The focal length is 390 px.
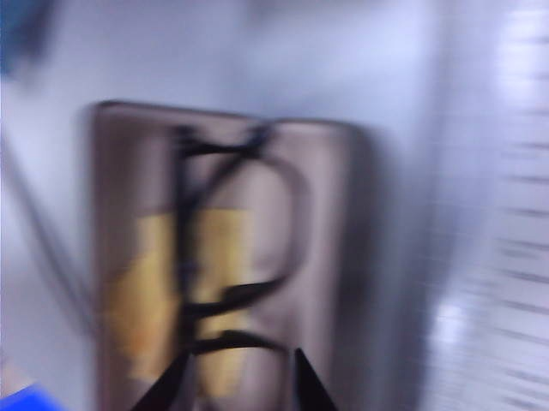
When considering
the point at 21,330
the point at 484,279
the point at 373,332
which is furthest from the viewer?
the point at 21,330

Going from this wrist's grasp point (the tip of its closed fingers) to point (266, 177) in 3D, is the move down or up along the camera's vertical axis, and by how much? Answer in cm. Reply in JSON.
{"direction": "up", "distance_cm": 4.8}

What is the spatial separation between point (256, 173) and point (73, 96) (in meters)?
0.108

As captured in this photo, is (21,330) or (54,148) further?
(21,330)

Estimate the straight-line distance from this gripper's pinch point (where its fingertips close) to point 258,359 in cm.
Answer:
8.6

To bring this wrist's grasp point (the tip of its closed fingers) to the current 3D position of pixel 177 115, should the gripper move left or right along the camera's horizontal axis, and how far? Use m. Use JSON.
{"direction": "left", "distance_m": 0.037}

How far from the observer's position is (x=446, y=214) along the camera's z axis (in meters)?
0.138

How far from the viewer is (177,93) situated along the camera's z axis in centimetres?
17.4

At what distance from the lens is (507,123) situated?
0.124 meters

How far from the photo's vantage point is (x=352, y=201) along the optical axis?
0.498 ft

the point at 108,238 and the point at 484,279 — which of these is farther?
the point at 108,238

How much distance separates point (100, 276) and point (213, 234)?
0.085m

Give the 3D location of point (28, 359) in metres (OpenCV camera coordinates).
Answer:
(-0.159, 0.098, 0.248)

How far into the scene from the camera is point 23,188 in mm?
223

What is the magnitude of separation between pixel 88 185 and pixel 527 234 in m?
0.196

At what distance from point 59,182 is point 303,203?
0.139 metres

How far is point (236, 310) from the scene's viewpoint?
170 mm

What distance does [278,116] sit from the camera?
158mm

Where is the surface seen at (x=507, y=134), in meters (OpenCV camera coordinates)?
(0.072, -0.022, 0.125)

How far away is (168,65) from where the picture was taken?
174 mm

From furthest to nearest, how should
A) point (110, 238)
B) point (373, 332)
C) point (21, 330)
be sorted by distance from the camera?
point (21, 330) → point (110, 238) → point (373, 332)

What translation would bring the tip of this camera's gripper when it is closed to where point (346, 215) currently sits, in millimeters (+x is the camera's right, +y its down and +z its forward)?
(36, -33, 58)

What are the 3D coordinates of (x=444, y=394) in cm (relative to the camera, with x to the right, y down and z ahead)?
(6.1, 7.1, 14.6)

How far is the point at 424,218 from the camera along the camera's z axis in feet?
0.466

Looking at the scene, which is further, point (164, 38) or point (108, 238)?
point (108, 238)

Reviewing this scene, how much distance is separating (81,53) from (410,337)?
7.76 inches

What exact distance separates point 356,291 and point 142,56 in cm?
14.0
